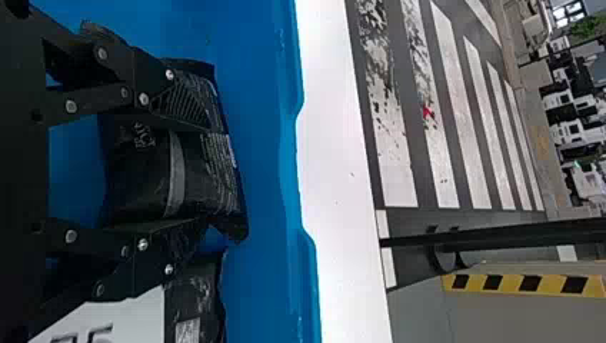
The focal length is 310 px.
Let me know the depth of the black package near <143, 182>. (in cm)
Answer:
15.7 cm
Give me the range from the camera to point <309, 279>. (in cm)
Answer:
17.3 cm
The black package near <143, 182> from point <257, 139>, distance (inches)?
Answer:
3.0 in
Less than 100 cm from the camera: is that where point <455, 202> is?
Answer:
no
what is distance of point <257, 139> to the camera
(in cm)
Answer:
20.6 cm
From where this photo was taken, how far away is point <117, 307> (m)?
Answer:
0.146 m
